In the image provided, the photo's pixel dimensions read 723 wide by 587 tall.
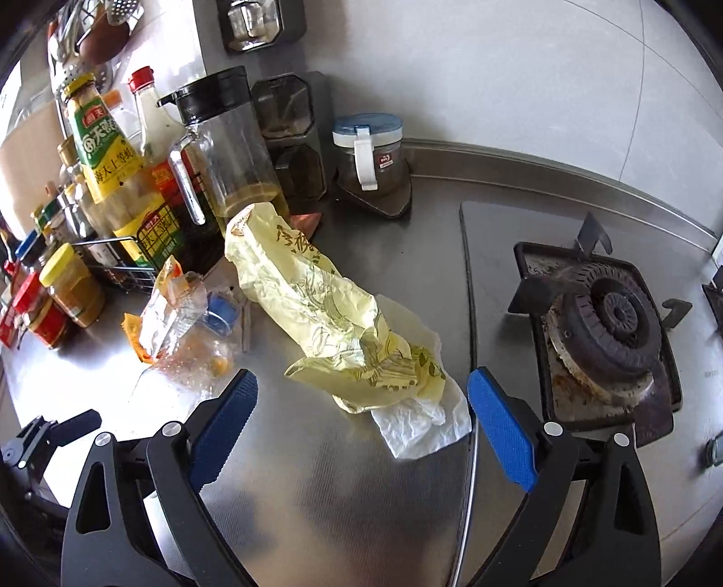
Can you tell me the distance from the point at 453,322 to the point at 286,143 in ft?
0.908

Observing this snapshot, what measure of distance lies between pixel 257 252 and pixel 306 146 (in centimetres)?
22.8

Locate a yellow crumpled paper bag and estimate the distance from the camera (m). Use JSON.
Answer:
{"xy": [335, 325], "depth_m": 0.128}

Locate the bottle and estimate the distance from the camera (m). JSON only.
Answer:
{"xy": [199, 352], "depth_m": 0.203}

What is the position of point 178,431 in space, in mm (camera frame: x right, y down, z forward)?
(-55, 40, 63)

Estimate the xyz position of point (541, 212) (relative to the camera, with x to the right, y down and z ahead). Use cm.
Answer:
(23.5, -11.0, 29.5)

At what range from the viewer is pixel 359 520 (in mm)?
128

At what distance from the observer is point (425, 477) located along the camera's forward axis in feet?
0.470

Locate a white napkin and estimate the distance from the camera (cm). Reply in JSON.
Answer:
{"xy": [420, 429], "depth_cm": 15.7}

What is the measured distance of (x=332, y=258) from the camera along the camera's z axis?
0.278 meters

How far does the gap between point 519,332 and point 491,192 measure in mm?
246

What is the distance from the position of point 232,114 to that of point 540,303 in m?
0.285

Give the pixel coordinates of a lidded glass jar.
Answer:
(368, 149)

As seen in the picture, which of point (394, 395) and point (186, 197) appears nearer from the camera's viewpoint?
point (394, 395)

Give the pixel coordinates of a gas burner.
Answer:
(606, 334)

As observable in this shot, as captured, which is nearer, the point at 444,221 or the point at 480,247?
the point at 480,247

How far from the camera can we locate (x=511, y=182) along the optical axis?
351 millimetres

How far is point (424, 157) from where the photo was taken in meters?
0.361

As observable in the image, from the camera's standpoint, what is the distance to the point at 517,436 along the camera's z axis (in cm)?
6.8

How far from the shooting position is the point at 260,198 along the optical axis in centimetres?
23.3

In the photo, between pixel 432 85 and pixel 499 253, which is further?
pixel 432 85

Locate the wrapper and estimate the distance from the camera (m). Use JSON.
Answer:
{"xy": [163, 294], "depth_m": 0.170}

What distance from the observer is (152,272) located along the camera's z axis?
23.7 centimetres
